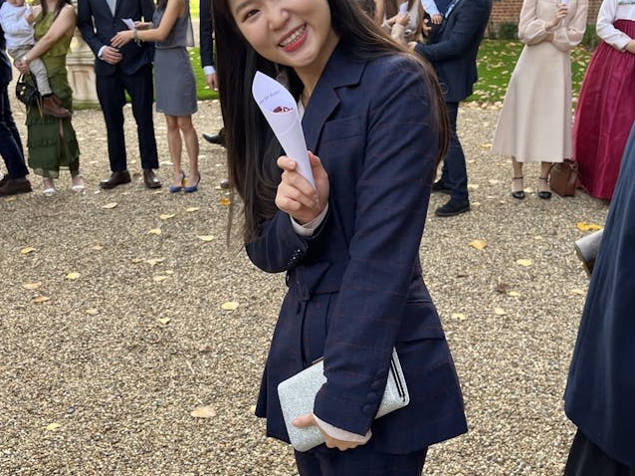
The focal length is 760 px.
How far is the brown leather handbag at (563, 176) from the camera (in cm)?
661.7
